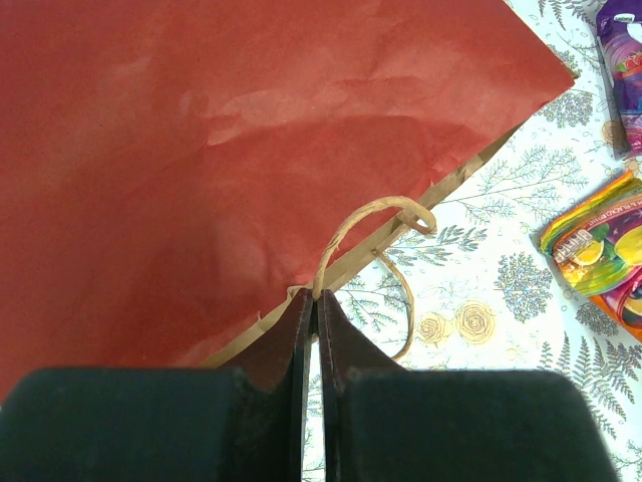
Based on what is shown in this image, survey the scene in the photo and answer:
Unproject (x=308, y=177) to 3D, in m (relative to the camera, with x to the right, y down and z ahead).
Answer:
(-0.007, -0.033, 0.185)

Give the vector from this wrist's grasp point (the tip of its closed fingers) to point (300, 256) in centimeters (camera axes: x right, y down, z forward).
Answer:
(-0.7, -1.4, 2.8)

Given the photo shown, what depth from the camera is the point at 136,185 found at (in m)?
0.175

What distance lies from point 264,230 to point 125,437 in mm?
148

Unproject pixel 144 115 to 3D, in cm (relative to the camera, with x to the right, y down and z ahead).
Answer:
(-8.4, -6.2, 18.3)

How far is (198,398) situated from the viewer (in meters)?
0.033

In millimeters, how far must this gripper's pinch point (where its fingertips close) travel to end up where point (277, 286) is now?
29

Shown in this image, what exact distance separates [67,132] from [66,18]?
6.3 cm

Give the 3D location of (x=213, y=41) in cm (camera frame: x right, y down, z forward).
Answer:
(-5.6, -10.3, 19.5)

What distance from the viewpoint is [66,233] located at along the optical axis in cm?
16.6

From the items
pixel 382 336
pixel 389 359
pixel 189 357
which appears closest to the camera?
pixel 389 359

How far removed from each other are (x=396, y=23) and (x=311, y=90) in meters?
0.063

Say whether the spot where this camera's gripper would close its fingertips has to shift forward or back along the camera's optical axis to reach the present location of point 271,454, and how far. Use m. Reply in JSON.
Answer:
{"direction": "back", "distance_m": 0.097}

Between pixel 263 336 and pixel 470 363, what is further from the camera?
pixel 470 363

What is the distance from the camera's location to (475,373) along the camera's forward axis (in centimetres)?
3.5

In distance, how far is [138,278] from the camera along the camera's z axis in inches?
6.49

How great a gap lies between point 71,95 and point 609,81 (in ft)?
1.589

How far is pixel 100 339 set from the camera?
0.157 m

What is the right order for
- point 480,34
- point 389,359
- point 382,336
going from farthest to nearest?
point 382,336
point 480,34
point 389,359

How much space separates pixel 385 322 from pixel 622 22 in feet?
1.281

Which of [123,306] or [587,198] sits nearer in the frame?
[123,306]

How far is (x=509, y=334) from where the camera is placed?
0.344 m

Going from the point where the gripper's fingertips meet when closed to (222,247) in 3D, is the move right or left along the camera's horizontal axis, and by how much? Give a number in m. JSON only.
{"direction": "left", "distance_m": 0.041}

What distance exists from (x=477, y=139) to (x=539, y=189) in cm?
21.1

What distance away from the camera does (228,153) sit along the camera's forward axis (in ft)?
0.600

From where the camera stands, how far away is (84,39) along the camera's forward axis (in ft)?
0.622

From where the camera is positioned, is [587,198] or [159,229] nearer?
[159,229]
